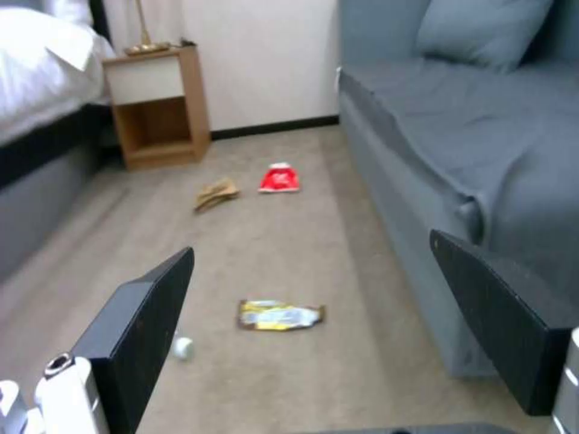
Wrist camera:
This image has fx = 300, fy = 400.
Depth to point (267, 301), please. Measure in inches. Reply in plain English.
In camera coordinates, point (267, 301) has a depth of 29.4 in.

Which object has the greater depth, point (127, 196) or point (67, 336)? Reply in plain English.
For point (127, 196) versus point (67, 336), the deeper object is point (127, 196).

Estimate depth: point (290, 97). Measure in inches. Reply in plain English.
Looking through the camera, point (290, 97) is about 71.4 in away.

